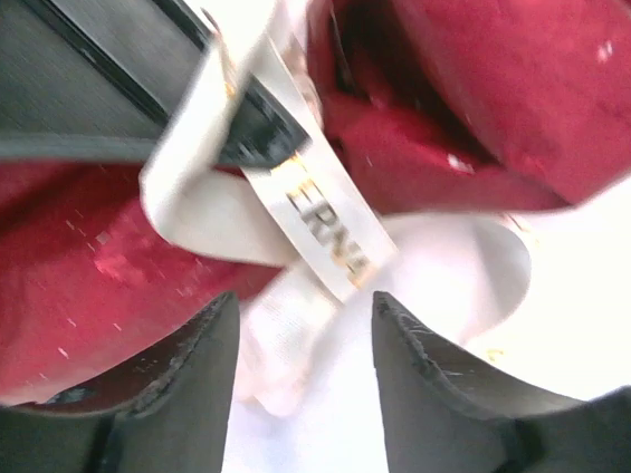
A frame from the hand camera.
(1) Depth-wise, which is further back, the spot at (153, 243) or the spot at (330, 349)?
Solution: spot at (330, 349)
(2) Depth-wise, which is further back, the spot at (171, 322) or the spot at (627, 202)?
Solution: spot at (171, 322)
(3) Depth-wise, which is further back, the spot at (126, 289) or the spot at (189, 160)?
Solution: spot at (126, 289)
